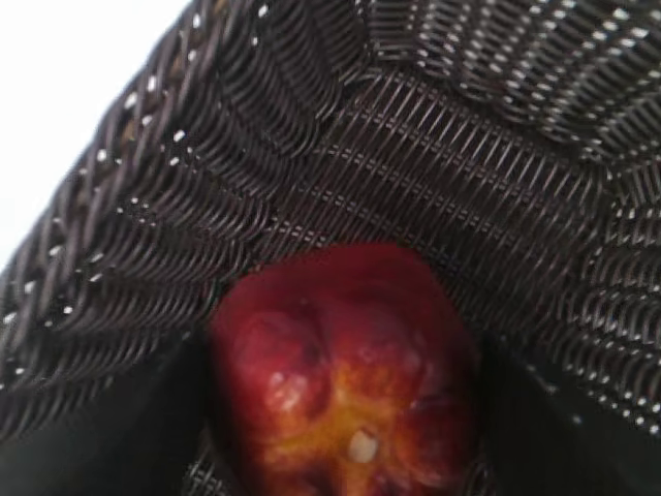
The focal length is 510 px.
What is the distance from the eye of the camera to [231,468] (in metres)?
0.10

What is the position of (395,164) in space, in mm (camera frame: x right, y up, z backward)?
(27, 31, -228)

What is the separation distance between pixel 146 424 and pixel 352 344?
0.04m

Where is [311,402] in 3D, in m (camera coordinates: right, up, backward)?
(-0.004, -0.032, -0.097)

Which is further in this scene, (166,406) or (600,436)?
(166,406)

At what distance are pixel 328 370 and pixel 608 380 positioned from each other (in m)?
0.13

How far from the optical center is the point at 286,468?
0.326 feet

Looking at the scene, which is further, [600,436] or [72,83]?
[72,83]

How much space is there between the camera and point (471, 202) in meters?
0.23

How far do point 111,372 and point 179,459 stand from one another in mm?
91

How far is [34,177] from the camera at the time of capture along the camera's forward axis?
23.0 centimetres

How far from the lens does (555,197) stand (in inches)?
8.96

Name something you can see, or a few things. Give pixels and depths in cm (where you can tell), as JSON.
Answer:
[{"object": "basket wall", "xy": [133, 239]}, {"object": "apple", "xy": [341, 361], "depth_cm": 9.8}]

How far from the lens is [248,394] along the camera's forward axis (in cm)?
10.0

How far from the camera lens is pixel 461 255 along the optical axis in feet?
0.74

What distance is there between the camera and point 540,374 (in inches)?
3.77

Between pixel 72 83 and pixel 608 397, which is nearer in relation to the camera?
pixel 608 397

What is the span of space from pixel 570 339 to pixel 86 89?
238 mm
